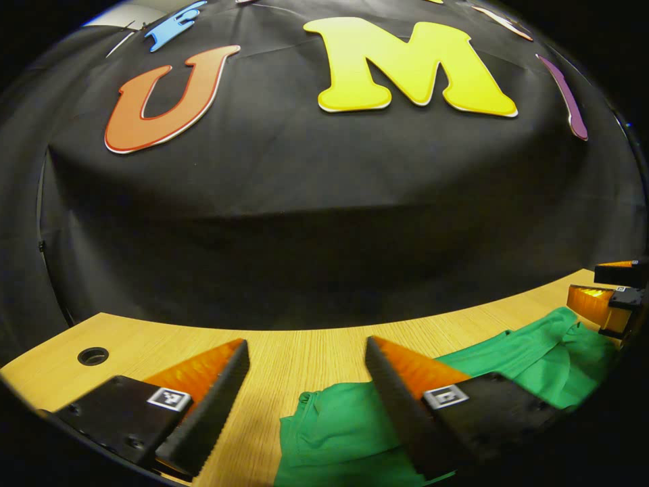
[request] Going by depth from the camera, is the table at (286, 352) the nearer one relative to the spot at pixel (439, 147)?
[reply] Yes
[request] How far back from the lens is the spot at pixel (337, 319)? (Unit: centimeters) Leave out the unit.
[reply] 32.3
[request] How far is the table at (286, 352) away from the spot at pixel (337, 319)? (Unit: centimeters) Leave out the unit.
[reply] 12.4
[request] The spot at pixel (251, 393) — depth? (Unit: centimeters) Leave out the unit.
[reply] 14.5
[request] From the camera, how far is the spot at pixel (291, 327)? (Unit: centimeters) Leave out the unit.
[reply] 32.1
